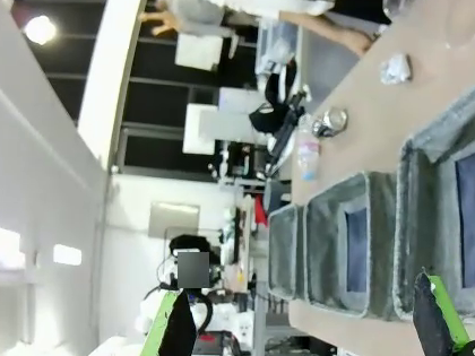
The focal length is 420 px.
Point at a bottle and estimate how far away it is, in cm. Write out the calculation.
Position in the image: (308, 146)
Edges: (308, 114), (308, 180)
Size in pixels = 180 - 114 = 66 px
True size ≈ 17.6 cm
Distance from the camera = focal length × true size / size in pixels = 420 × 17.6 / 66 = 112.0 cm
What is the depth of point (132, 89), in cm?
551.1
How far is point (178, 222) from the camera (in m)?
5.671
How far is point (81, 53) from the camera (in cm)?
486.2
